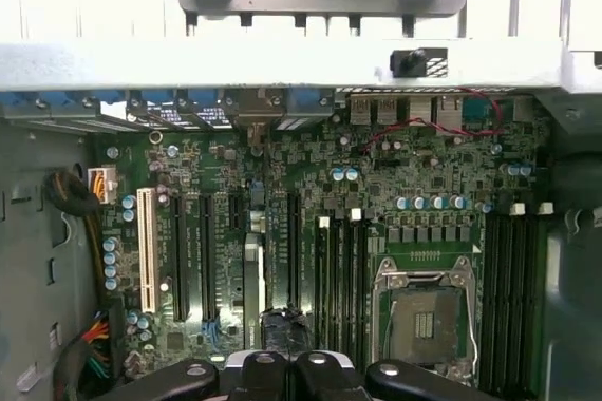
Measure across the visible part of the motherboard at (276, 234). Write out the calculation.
Physical span ≈ 31.6 cm
Edge pixels: (102, 228), (541, 245)
Span in the image = √((541 − 102)² + (245 − 228)²) = 439 px
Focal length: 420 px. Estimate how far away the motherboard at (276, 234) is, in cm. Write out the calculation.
Depth = focal length × physical span ÷ span in the image = 420 × 31.6 ÷ 439 = 30.2 cm
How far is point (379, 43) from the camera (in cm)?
14.0
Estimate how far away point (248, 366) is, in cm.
10.4
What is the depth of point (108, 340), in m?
0.276
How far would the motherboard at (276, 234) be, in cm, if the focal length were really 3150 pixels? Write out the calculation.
Depth = focal length × physical span ÷ span in the image = 3150 × 31.6 ÷ 439 = 226.7 cm
